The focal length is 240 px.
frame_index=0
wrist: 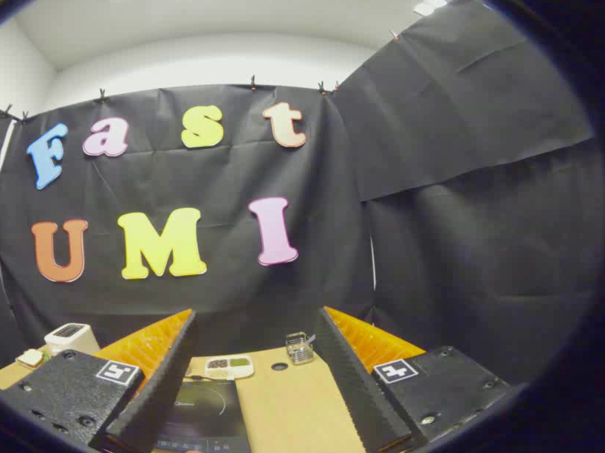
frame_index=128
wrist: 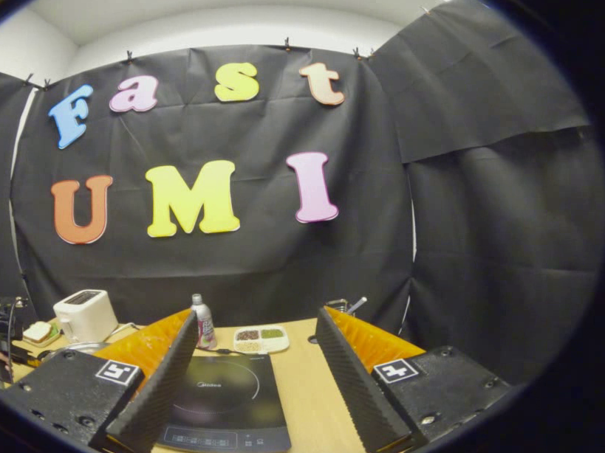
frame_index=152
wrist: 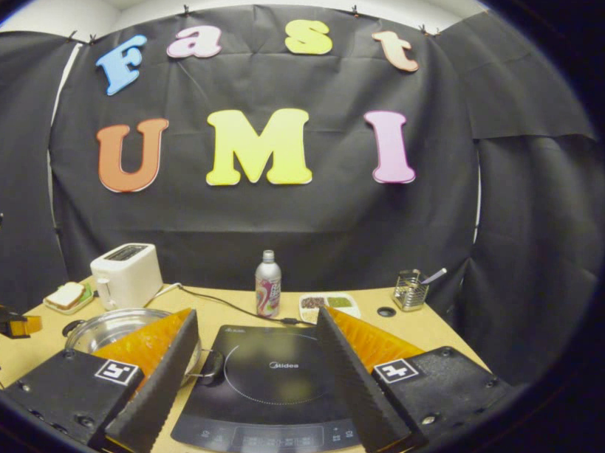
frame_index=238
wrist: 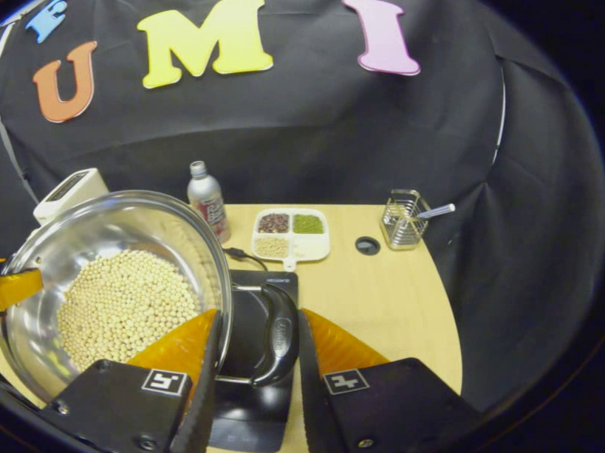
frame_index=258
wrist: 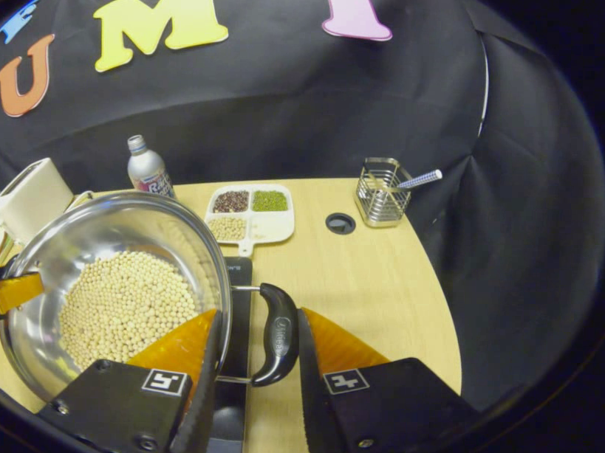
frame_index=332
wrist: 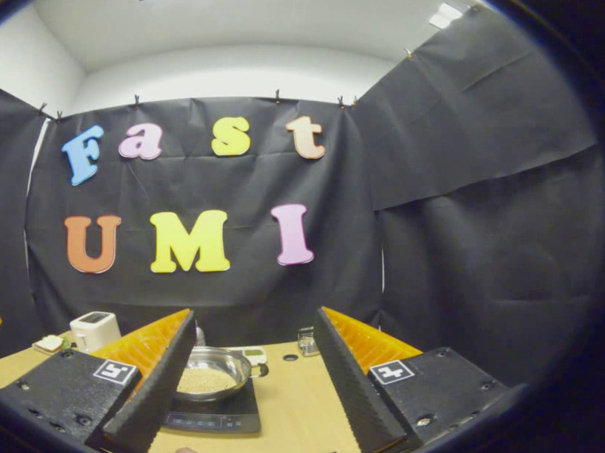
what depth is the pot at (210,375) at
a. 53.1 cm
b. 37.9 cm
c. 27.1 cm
a
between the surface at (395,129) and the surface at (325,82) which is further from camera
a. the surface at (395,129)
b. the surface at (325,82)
b
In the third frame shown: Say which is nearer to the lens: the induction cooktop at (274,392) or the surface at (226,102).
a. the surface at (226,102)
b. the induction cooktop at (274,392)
b
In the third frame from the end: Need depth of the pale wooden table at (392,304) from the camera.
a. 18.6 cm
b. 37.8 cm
b
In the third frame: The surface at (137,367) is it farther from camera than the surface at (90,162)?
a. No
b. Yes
a
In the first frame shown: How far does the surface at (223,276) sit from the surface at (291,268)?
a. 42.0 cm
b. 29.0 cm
b
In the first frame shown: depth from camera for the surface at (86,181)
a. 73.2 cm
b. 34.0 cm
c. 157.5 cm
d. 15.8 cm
a
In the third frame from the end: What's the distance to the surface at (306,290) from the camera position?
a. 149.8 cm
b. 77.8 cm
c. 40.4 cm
c
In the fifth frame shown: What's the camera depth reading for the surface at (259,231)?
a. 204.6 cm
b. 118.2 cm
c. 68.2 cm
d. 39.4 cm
d
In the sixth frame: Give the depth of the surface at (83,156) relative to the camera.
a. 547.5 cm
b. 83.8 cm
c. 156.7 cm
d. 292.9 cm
b
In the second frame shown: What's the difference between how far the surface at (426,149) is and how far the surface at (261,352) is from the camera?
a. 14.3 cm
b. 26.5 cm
b
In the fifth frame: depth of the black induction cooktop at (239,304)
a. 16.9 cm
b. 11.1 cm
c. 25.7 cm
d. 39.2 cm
c
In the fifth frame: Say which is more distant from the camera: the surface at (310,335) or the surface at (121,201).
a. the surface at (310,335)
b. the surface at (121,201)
b
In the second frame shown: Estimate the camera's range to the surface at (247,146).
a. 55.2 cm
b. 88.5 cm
b
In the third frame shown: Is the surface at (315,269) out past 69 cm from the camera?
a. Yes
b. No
a
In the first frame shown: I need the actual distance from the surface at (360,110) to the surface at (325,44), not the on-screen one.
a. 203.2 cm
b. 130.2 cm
b
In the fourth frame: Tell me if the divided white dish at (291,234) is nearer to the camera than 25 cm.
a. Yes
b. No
b
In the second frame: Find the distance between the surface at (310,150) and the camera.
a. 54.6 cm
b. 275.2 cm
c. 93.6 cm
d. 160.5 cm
c
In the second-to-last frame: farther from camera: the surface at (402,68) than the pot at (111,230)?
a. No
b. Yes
b
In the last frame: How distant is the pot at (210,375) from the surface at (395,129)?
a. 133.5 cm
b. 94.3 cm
a
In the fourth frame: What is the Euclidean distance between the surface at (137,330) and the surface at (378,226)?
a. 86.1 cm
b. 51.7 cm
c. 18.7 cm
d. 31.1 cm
b
